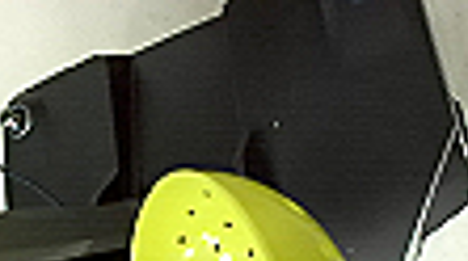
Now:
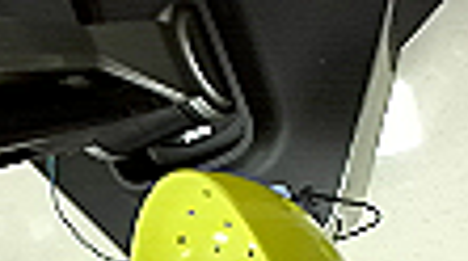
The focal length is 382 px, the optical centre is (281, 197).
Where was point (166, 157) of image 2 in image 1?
out of view
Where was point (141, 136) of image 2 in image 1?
out of view
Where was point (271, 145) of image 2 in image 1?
out of view
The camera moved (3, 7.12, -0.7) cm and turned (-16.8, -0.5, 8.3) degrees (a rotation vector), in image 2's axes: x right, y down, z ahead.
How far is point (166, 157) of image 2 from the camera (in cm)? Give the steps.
Same point in image 1: out of view, so can't triangulate
Depth by eye: about 53.7 cm
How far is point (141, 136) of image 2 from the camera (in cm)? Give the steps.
Same point in image 1: out of view, so can't triangulate
Depth by eye: about 42.3 cm
